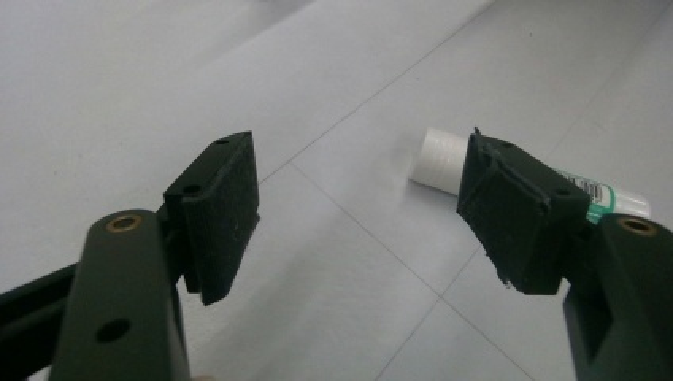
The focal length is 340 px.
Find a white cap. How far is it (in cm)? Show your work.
Location: (438, 164)
Endpoints: (432, 187), (449, 134)
Size in pixels = √((449 − 432)² + (187 − 134)²) = 56 px
Actual size ≈ 2.4 cm
Depth = focal length × actual size ÷ size in pixels = 340 × 2.4 ÷ 56 = 14.6 cm
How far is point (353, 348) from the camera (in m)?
0.127
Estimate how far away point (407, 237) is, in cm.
15.1
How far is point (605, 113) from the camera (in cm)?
19.8
